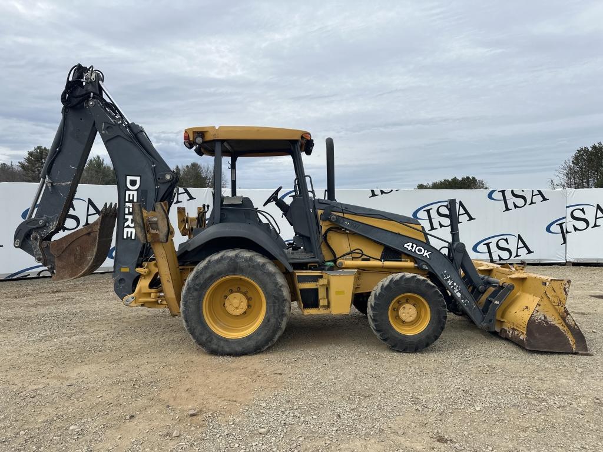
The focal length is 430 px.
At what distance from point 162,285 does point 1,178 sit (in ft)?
89.9

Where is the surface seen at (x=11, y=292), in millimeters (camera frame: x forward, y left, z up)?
(9195, 6266, -1431)

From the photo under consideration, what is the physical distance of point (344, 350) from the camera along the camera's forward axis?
4988 millimetres

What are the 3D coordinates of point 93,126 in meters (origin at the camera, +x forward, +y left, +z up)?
(5.10, 2.49, 1.20)

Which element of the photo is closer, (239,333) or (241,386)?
(241,386)

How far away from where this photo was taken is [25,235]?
509cm

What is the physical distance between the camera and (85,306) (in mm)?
7707

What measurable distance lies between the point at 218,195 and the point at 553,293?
13.3 feet

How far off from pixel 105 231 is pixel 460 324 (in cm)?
501

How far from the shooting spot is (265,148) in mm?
5441

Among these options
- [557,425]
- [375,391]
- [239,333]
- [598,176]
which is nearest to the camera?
[557,425]

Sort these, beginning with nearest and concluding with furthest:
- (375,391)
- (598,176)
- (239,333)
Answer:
(375,391) → (239,333) → (598,176)

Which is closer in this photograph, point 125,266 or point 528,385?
point 528,385

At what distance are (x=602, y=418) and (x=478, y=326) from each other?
6.36 ft

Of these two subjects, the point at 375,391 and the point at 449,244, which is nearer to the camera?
the point at 375,391

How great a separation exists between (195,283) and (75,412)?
1.66 meters

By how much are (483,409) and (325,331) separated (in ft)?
8.64

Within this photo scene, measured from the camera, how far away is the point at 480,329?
580 cm

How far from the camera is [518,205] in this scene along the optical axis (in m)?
13.2

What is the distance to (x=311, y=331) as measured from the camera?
5.83m

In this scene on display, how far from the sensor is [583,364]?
4520mm

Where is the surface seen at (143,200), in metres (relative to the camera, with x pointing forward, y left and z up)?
(5.04, 1.87, 0.30)

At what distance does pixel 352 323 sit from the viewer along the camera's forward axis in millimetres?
6250
